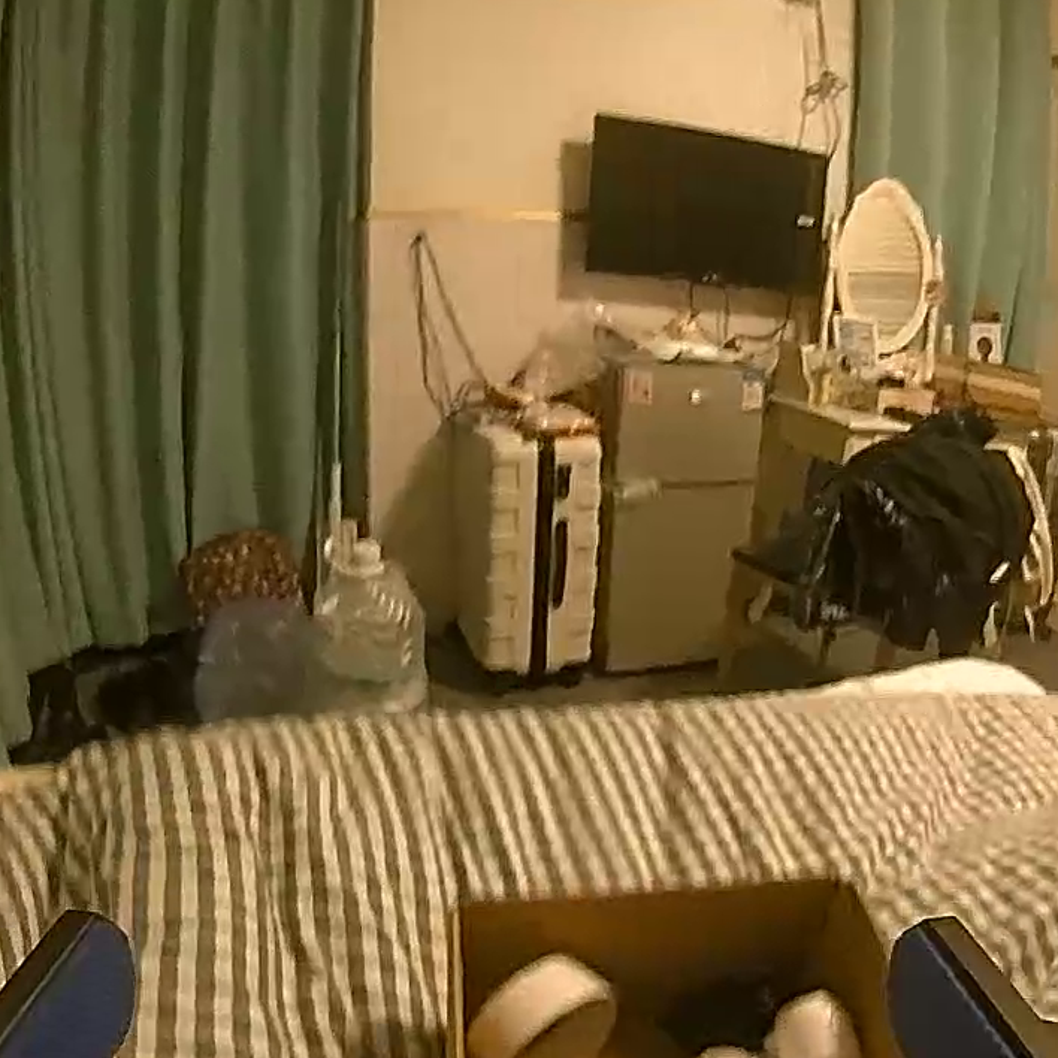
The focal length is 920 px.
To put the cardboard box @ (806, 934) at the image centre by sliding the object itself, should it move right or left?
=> left
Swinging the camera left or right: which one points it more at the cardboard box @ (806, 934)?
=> right
